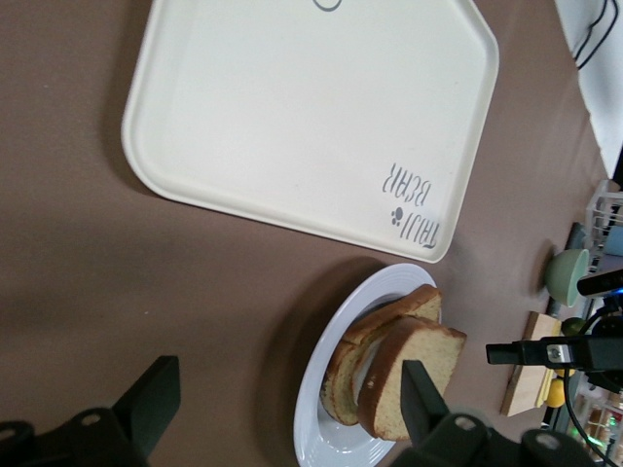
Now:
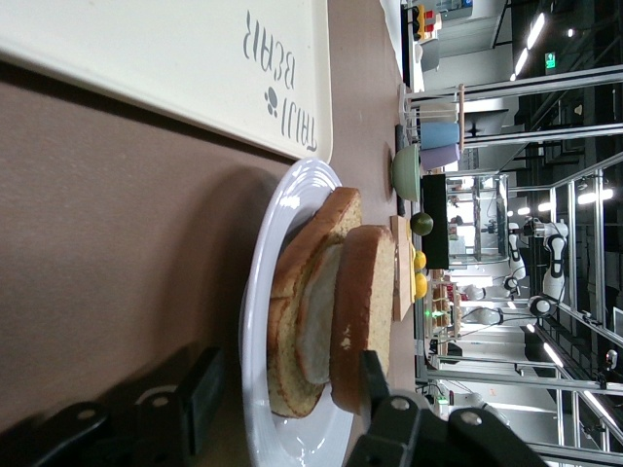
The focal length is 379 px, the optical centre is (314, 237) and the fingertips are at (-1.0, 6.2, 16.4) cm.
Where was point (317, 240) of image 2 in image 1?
[392, 317]
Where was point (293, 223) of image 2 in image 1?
[380, 300]
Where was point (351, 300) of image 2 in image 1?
[384, 362]
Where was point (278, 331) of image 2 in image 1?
[341, 361]
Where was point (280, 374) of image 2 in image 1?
[334, 387]
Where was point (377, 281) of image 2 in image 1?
[407, 356]
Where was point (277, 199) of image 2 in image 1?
[367, 284]
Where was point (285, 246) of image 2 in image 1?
[370, 312]
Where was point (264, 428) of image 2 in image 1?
[309, 416]
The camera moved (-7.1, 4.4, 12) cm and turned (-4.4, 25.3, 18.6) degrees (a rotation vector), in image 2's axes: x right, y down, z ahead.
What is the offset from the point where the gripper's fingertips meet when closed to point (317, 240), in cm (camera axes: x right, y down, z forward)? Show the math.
In image 1: (392, 317)
Lens distortion: small
Without the rotation = (392, 317) rotated by (4.4, -25.3, -18.6) degrees = (242, 285)
Shift in x = 242 - 317 = -75 px
Pixels from centre = 242 - 314 = -72 px
Depth = (focal length · move right - pixels from centre · move ahead) / shift = (379 · (-7.1) - (-72) · 12) / (-75) = (-2690.9 - (-864)) / (-75) = -1826.9 / (-75) = 24.4 cm
Right of the camera = (x - centre x) · depth / focal length = (317 - 314) · 24.4 / 379 = 0.2 cm
Down from the camera = (y - centre y) · depth / focal length = (240 - 237) · 24.4 / 379 = 0.2 cm
From the fingertips = (right, down, depth) - fingertips = (0.2, 0.2, 24.4) - (-1.0, 6.2, 16.4) = (1.2, -6.0, 8.0) cm
Would closing now pinch that exact spot? no
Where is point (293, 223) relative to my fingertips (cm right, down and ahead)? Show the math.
In image 1: (380, 300)
Lens distortion: small
Without the rotation = (380, 300) rotated by (4.4, -25.3, -18.6) degrees = (225, 274)
Shift in x = 225 - 293 = -68 px
Pixels from centre = 225 - 314 = -89 px
Depth = (focal length · move right - pixels from centre · move ahead) / shift = (379 · (-7.1) - (-89) · 12) / (-68) = (-2690.9 - (-1068)) / (-68) = -1622.9 / (-68) = 23.9 cm
Right of the camera = (x - centre x) · depth / focal length = (293 - 314) · 23.9 / 379 = -1.3 cm
Down from the camera = (y - centre y) · depth / focal length = (223 - 237) · 23.9 / 379 = -0.9 cm
From the fingertips = (right, down, depth) - fingertips = (-1.3, -0.9, 23.9) - (-1.0, 6.2, 16.4) = (-0.3, -7.1, 7.5) cm
Would closing now pinch that exact spot? no
